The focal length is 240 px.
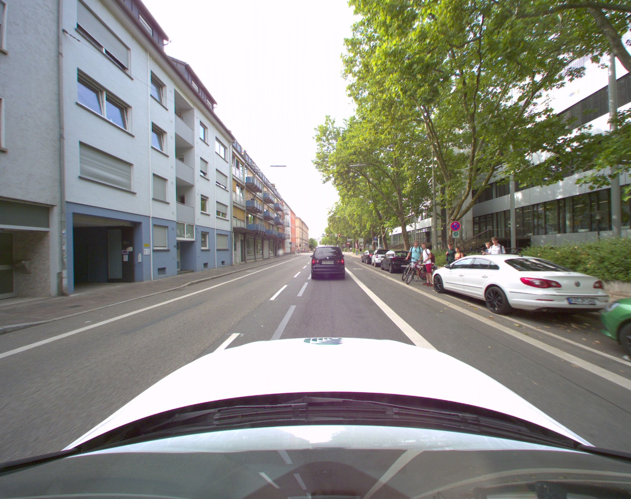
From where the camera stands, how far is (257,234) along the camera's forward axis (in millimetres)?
31761

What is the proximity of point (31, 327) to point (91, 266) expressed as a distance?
27.4 ft

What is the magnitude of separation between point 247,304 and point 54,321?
4576 mm

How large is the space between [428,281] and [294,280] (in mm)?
6315

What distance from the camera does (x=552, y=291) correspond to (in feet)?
15.7

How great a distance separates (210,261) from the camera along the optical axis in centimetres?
1906

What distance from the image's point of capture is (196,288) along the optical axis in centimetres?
1075

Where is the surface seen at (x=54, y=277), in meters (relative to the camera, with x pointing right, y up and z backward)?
(-9.20, -1.01, -8.18)

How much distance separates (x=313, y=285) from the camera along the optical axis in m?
9.97

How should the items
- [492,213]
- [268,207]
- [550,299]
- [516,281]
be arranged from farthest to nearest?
[268,207], [492,213], [516,281], [550,299]

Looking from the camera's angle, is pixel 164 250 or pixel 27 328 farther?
pixel 164 250

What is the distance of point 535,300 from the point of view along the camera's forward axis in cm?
487

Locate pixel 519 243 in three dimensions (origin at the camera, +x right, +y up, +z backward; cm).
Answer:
(2035, 45, -2412)

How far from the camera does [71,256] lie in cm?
867

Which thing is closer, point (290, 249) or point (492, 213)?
point (492, 213)

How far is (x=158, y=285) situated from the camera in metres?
11.3

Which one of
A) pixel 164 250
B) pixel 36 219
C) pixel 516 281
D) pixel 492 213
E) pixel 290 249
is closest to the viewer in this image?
pixel 516 281

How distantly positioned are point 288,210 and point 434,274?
46.3 metres

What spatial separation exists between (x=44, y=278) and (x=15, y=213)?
2.26 metres

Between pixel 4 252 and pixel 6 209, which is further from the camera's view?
pixel 4 252

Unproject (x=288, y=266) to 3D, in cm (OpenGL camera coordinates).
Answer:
(-296, -171, -2197)

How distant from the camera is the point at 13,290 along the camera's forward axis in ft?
26.4

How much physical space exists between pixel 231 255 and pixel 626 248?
78.2 ft
